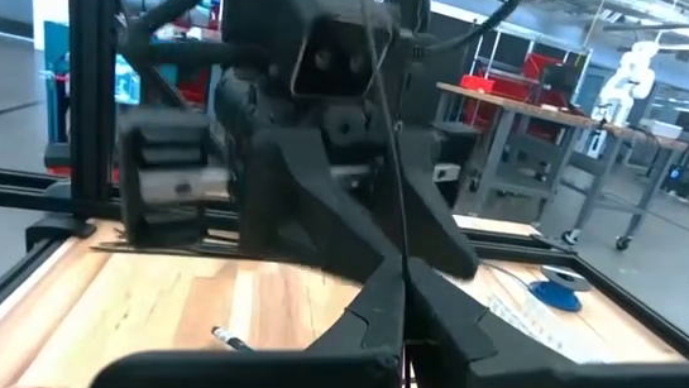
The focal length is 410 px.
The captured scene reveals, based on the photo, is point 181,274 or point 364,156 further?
point 181,274

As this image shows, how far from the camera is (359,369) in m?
0.035

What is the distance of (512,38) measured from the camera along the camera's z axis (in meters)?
4.423

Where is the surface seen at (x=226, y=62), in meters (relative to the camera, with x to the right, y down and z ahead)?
(-0.062, -0.070, 0.221)

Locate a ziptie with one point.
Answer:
(398, 162)

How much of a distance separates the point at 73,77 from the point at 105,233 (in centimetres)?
17.5

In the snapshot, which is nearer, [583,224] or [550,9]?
[583,224]

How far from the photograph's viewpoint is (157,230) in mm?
178

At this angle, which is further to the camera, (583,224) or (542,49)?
(542,49)

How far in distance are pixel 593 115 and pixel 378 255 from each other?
342.1 cm

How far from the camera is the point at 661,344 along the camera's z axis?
1.622ft

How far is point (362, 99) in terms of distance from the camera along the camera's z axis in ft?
0.686

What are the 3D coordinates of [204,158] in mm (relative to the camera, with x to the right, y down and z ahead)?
(-59, -15, 176)

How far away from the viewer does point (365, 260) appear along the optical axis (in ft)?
0.481

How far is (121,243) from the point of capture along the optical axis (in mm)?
472

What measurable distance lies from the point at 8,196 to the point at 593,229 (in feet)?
13.545

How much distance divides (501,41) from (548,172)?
1.784 meters

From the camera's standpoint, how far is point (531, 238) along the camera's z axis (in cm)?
71.8
